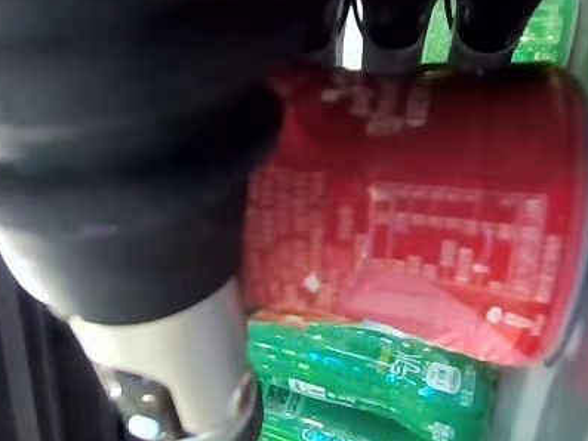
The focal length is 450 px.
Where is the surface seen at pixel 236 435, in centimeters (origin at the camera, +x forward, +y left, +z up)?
(9.4, 1.2, -4.5)

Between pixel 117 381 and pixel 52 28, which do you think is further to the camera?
pixel 117 381

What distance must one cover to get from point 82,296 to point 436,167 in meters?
0.07

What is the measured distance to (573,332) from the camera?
0.10 metres

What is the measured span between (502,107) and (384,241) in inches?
1.46

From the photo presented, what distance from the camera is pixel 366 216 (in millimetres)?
91

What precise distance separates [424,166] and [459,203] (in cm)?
1.0

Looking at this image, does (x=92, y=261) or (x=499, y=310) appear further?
(x=499, y=310)

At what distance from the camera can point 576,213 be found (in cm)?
8.3

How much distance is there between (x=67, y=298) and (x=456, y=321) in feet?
0.24

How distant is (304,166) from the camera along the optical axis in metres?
0.09

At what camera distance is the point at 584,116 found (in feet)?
0.29

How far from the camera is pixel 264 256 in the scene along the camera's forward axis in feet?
0.32

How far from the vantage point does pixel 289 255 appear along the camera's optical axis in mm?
95

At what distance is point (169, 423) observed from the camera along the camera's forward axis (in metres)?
0.09

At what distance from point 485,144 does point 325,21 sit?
0.05 m

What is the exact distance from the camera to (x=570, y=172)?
84 mm

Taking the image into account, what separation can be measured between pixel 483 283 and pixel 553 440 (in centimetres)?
4.6

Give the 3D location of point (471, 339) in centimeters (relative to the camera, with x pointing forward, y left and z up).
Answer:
(9.5, -3.8, -2.6)

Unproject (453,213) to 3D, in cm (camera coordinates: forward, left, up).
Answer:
(8.8, -3.2, 0.1)

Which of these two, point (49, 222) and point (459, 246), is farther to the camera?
point (459, 246)

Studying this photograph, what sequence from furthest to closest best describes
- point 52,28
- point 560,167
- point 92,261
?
point 560,167 > point 92,261 > point 52,28

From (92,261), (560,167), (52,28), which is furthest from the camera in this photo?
(560,167)
